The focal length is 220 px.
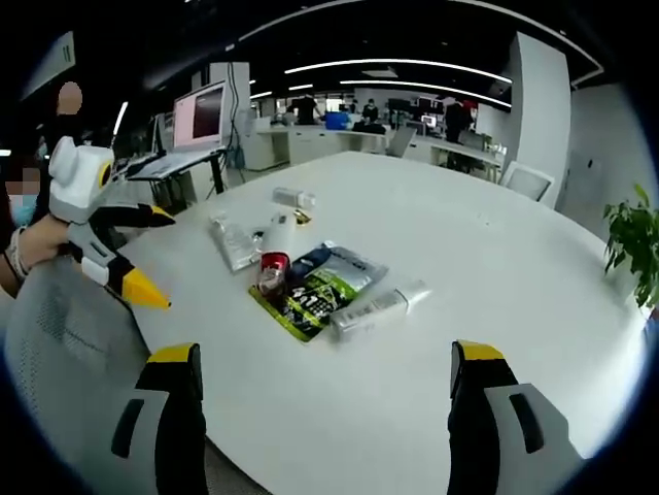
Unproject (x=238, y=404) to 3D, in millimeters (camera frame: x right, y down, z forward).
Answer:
(-78, 142, 150)

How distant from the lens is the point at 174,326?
217 millimetres

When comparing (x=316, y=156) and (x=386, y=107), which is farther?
(x=386, y=107)

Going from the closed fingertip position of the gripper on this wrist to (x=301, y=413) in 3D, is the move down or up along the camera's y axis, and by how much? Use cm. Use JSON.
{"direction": "down", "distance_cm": 8.6}

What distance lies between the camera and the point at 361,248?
352 millimetres

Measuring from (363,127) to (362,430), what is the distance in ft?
9.024

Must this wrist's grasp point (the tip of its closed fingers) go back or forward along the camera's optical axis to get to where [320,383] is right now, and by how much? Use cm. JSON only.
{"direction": "forward", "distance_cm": 4.6}

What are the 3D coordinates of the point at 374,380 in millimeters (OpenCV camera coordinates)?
(46, 122, 174)

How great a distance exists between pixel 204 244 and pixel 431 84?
5756 millimetres

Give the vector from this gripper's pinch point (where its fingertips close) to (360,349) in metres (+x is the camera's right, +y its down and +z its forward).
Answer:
(0.025, 0.047, 0.076)

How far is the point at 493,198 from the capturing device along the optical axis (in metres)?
0.592

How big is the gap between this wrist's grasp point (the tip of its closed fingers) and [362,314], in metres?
0.085

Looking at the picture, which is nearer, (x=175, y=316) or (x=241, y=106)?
(x=175, y=316)

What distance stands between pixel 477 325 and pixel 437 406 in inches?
4.73

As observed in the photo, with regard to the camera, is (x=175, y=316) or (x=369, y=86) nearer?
(x=175, y=316)

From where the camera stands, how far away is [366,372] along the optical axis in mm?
181

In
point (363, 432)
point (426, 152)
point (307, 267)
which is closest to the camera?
point (363, 432)

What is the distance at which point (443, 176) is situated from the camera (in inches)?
29.69

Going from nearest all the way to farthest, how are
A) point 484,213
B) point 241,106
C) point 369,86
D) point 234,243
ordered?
1. point 234,243
2. point 484,213
3. point 241,106
4. point 369,86

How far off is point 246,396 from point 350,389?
9.6cm

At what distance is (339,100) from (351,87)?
0.491 meters

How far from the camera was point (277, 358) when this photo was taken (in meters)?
0.196

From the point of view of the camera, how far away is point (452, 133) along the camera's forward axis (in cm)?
286.6

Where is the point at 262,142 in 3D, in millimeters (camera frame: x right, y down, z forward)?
(-1052, -1771, 3258)

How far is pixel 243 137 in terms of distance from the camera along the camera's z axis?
10.673ft

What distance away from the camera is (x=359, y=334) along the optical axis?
0.218 metres

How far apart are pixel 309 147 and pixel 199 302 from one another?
9.095 ft
